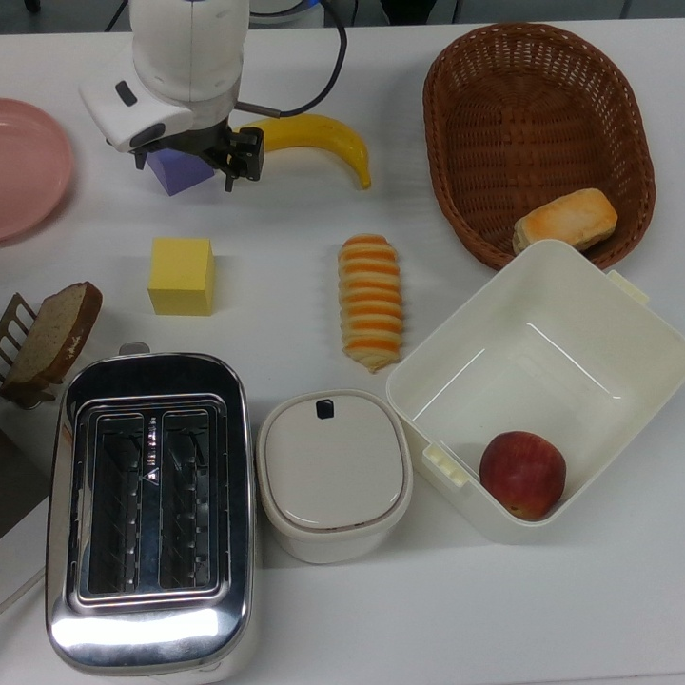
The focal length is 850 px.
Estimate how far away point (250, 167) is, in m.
0.823
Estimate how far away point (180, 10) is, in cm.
56.7
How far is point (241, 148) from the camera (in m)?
0.806
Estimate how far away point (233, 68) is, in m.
0.663
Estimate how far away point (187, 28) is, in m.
0.580
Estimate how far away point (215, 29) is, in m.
0.588
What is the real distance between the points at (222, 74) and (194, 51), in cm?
5.2
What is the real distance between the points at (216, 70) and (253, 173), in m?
0.193
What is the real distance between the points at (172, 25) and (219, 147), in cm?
22.2
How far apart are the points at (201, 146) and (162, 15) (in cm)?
19.2
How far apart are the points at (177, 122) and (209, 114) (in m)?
0.028
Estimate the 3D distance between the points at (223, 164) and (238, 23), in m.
0.231
